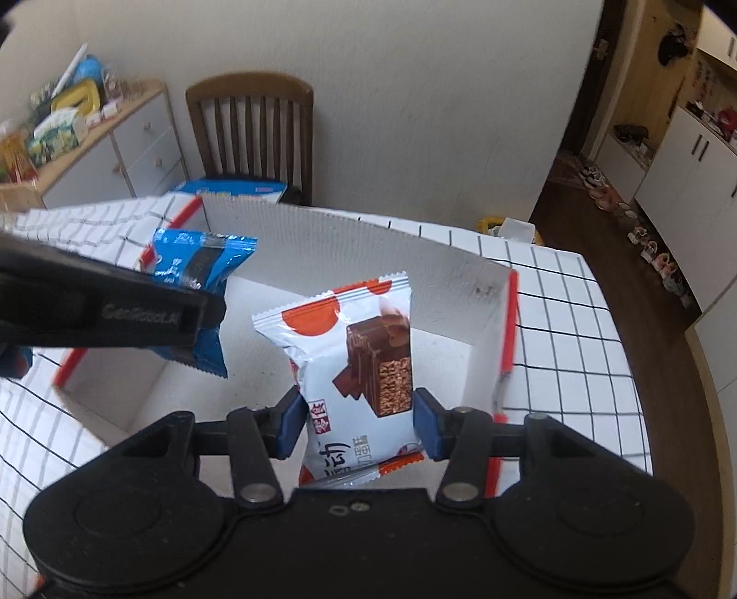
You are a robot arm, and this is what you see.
(1) What distance separates pixel (581,226) from the camera? Use inches.
Solution: Maybe 67.2 inches.
(2) What distance separates pixel (565,152) from the camera? Use inches.
Solution: Maybe 87.2 inches.
(3) What distance separates pixel (553,472) from the camera? Use inches.
Solution: Maybe 2.3 inches.
(4) What distance separates pixel (247,378) from the camera? Use inches.
Solution: Maybe 11.2 inches.
(5) What distance separates pixel (588,94) from the camera? Use inches.
Solution: Maybe 70.8 inches.
(6) What distance separates pixel (490,437) from the camera? Use inches.
Solution: Maybe 3.1 inches.
(7) Give an estimate of the distance between pixel (565,152) and pixel (553,472). Use inches.
Solution: ~118.9 inches
(8) Kindly provide the distance between pixel (606,552) and pixel (588,94). Use inches.
Solution: Looks like 118.4 inches.
